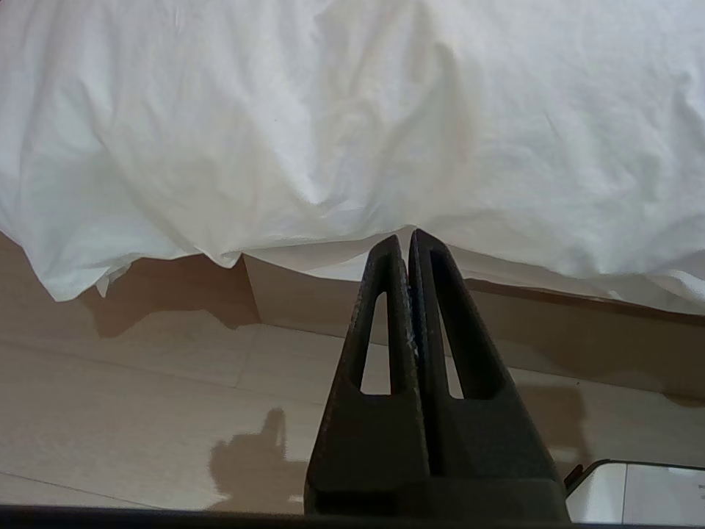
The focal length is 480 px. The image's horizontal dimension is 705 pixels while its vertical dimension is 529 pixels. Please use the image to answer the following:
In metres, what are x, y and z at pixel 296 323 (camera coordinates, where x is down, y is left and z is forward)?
(0.104, 0.098, 0.850)

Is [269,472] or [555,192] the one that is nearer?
[555,192]

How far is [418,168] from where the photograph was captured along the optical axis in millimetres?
390

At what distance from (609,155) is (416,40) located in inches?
6.76

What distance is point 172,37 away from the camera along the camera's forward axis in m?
0.392

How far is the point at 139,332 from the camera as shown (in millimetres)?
859

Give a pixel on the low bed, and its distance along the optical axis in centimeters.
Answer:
(554,323), 68.9 centimeters

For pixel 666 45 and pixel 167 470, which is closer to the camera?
pixel 666 45

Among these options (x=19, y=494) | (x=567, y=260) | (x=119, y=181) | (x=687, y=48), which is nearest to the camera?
(x=687, y=48)

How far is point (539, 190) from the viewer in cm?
37.5

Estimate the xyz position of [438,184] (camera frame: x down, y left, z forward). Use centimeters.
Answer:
(-6.6, -7.1, 39.3)

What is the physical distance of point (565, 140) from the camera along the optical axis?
0.358 m

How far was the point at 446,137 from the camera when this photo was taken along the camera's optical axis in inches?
14.53

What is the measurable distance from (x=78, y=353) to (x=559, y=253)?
2.606ft

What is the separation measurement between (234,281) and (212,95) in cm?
57.9

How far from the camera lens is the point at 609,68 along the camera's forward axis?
0.341 metres

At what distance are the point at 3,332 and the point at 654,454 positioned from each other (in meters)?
1.110

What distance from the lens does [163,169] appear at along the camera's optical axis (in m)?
0.429
